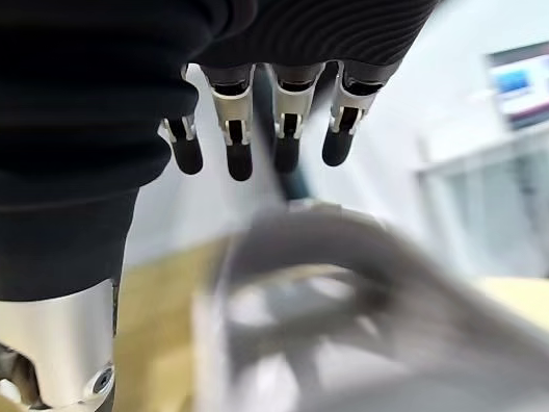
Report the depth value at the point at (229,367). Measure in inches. The point at (229,367) is at a depth of 6.6 inches.
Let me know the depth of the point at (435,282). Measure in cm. The point at (435,282) lies at roughly 20.5 centimeters from the camera.
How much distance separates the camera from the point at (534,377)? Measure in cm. The point at (534,377) is at a depth of 17.4 centimeters.
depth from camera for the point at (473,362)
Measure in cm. The depth of the point at (473,362) is 18.1 centimeters.
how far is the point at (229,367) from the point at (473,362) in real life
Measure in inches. distance from the point at (473,362) to the point at (229,367) is roughly 5.4 inches
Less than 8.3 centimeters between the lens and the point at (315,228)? No.
